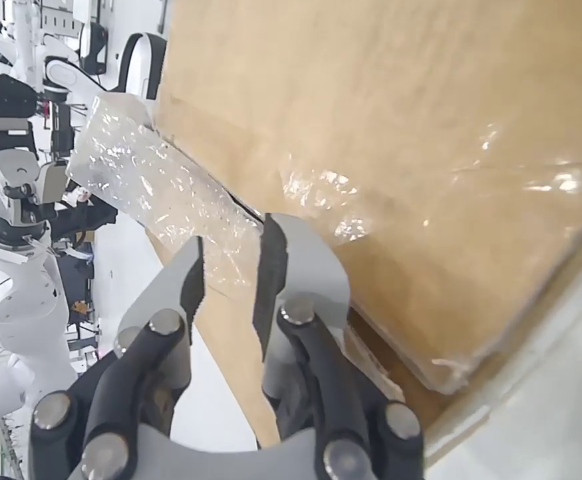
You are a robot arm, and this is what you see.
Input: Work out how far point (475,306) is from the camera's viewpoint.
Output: 8.7 cm.
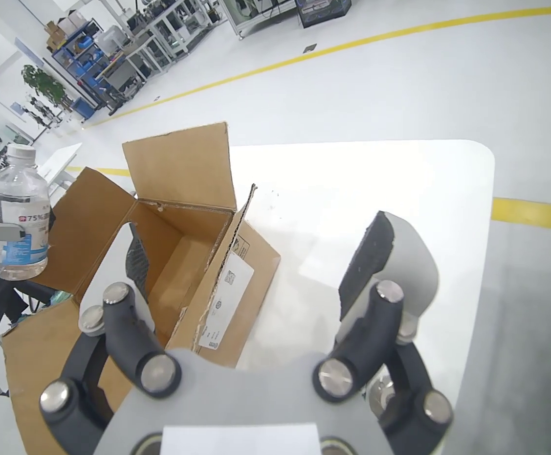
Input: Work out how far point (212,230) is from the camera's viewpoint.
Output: 45.9 cm.
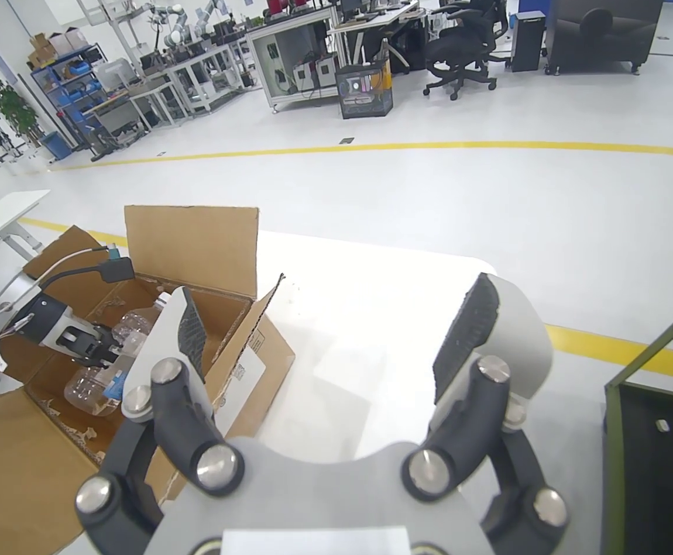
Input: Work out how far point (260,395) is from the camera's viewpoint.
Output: 41.0 cm.
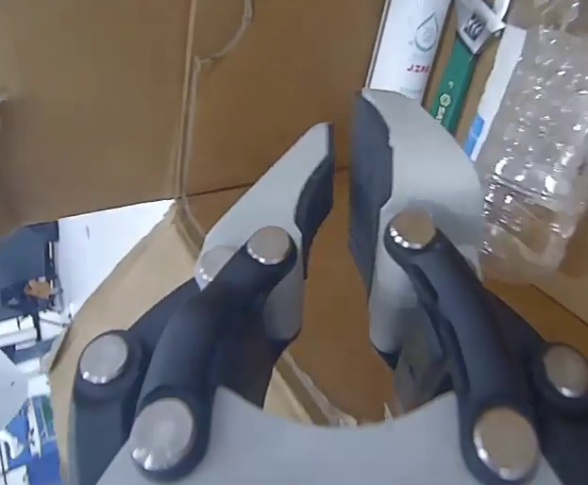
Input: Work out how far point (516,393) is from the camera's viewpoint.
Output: 6.9 cm.
